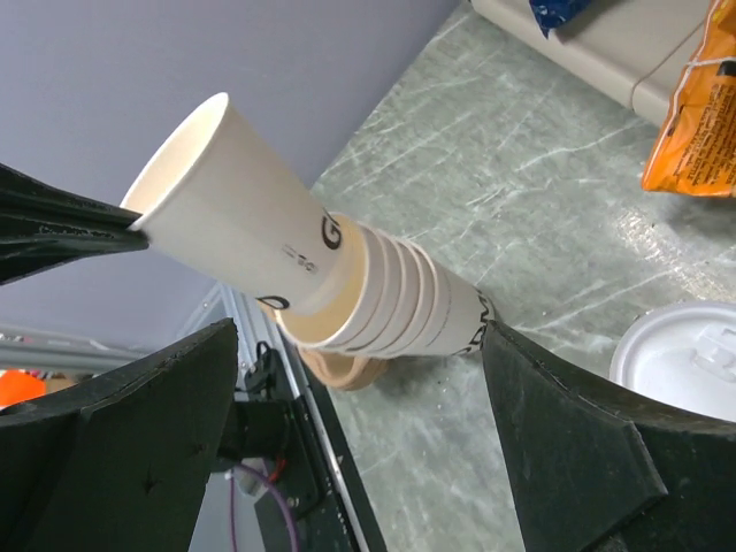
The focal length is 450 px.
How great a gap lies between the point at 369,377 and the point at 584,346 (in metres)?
0.180

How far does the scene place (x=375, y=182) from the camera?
0.539 m

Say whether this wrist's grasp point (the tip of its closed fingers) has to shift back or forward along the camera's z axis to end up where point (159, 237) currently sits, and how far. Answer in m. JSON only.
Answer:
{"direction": "forward", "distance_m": 0.056}

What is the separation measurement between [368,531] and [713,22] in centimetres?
47.4

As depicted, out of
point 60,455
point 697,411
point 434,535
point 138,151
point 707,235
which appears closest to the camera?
point 60,455

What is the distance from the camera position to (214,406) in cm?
12.6

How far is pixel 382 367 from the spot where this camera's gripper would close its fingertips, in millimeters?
259

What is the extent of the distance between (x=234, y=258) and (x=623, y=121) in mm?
322

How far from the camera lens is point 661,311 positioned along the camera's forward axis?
261 millimetres

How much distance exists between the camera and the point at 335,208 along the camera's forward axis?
57.9 centimetres

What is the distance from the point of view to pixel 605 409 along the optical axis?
0.076 m

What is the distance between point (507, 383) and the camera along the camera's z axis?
4.80 inches

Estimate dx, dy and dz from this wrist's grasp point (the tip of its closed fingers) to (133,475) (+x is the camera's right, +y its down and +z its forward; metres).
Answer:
(-0.041, 0.020, -0.064)

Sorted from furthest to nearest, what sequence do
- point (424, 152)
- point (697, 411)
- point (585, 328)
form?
point (424, 152), point (585, 328), point (697, 411)

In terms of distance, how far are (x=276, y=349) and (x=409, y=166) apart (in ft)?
0.937

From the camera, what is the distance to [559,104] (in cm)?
40.1

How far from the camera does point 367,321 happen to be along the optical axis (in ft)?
0.888

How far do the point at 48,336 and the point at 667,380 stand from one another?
2.567 feet

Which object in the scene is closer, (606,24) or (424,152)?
(606,24)

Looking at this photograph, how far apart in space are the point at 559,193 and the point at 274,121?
0.365 metres

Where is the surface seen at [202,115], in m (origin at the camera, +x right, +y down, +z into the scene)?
(-0.092, -0.084, 0.238)

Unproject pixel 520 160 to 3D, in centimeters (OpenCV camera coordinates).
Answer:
(13.2, -10.4, 41.5)

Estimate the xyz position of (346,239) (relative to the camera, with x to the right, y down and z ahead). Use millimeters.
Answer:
(-18, -20, 266)

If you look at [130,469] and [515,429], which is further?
[515,429]

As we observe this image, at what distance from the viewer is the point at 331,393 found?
1.651 ft

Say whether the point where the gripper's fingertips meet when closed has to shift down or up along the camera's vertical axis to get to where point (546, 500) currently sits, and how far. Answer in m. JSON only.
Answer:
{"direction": "down", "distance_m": 0.029}

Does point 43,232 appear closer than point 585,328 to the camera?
Yes
